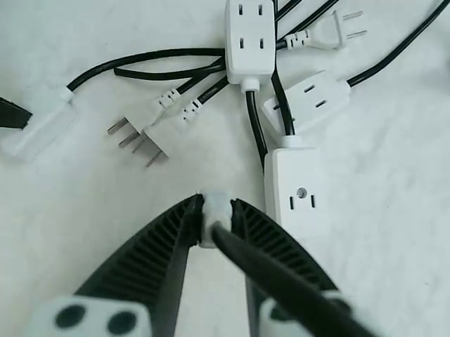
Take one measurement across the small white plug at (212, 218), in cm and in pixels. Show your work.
Real span ≈ 1.1 cm
Edge pixels: (202, 218), (231, 220)
Apparent span = sqrt((231 - 202)^2 + (220 - 218)^2) = 29 px
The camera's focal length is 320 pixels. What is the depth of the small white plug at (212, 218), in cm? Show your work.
Depth = focal length * real span / apparent span = 320 * 1.1 / 29 = 12.1 cm
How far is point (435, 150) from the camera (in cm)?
19.7
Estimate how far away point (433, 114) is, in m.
0.203
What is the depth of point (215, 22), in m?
0.240
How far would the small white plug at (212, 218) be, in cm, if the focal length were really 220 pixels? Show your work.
Depth = focal length * real span / apparent span = 220 * 1.1 / 29 = 8.3 cm
